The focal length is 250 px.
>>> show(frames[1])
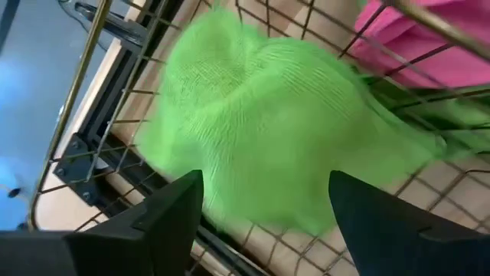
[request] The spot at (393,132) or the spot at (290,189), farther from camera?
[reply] the spot at (290,189)
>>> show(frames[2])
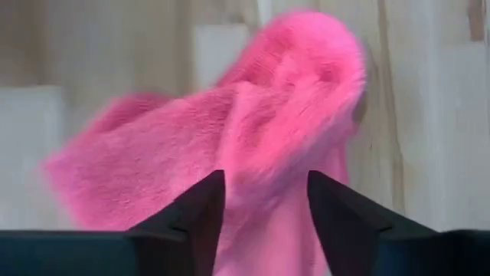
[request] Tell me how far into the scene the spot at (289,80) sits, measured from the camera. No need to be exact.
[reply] 0.15 m
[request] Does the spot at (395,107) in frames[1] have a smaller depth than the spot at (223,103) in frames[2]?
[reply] no
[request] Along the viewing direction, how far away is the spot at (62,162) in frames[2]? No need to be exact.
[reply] 0.14 m
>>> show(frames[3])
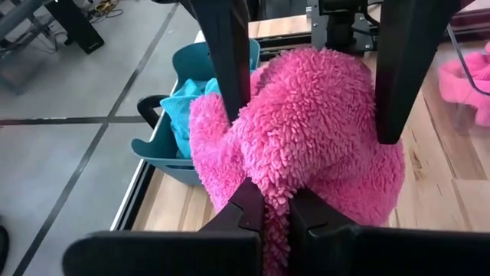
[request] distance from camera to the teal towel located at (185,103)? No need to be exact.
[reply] 0.43 m
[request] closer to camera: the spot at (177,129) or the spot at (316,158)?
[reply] the spot at (316,158)
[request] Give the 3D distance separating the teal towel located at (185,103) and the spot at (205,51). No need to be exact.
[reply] 0.15 m
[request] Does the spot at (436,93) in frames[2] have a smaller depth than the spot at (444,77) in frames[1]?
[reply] no
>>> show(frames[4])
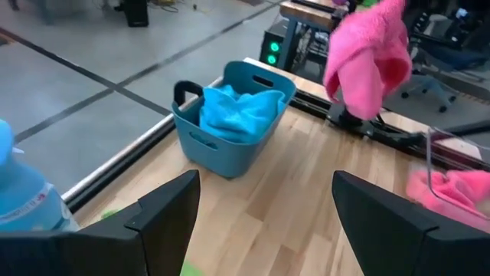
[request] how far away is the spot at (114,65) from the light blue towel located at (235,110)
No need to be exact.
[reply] 2.29 m
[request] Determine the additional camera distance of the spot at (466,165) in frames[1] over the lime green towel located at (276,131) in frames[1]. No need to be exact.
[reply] 0.05 m
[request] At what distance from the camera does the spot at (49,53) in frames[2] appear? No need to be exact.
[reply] 0.15 m
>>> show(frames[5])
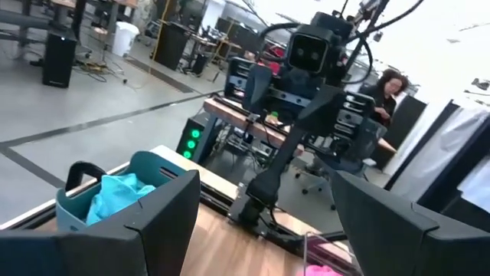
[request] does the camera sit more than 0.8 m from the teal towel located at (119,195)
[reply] no
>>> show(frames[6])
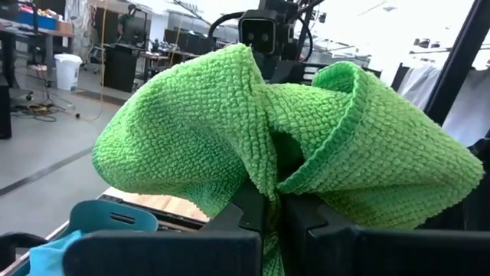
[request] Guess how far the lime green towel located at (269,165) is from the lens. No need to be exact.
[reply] 0.08 m
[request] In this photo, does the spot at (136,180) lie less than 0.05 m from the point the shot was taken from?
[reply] no
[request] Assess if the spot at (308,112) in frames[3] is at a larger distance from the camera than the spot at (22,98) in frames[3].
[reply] no
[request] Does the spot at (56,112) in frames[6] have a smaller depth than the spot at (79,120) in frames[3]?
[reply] no
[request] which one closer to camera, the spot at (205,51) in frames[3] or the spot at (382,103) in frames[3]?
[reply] the spot at (382,103) in frames[3]
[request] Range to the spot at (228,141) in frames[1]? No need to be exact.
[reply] 0.16 m
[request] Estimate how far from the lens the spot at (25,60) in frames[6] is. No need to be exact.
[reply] 4.38 m
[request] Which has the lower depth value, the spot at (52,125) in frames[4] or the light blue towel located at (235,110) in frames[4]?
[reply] the light blue towel located at (235,110) in frames[4]
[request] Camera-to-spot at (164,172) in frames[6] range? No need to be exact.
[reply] 0.10 m
